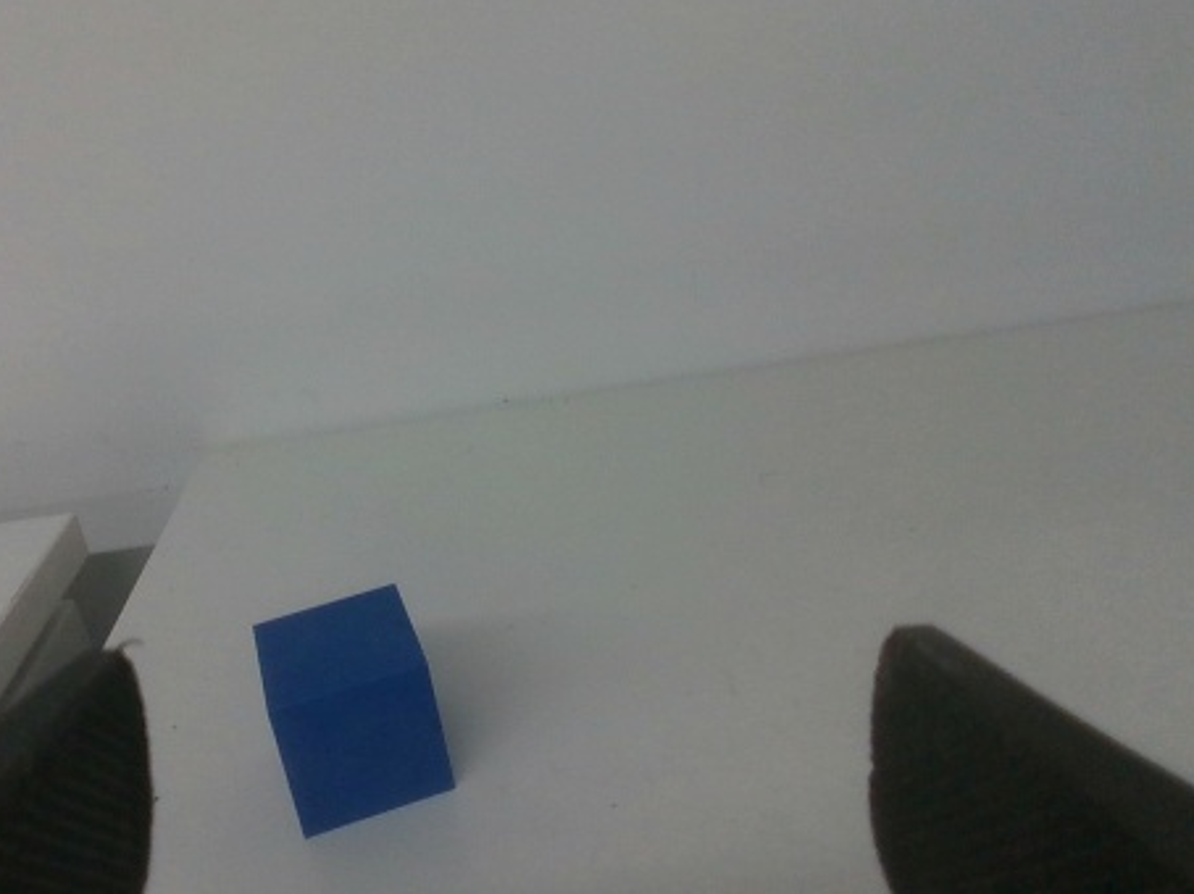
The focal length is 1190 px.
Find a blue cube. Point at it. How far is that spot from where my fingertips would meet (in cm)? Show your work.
Where the fingertips would meet: at (521, 712), depth ≈ 11.9 cm
Blue cube: at (351, 708), depth ≈ 35.9 cm
Ahead = object depth − fingertip depth = 35.9 − 11.9 = 24.0 cm
Right of the fingertips ≈ -4.4 cm
Down from the fingertips ≈ 5.6 cm
Straight-line distance = √(ahead² + right² + down²) = √(24.0² + (-4.4)² + 5.6²) = 25.0 cm
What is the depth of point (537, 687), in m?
0.427
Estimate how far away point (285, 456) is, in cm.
64.3
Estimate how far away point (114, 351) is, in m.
0.641
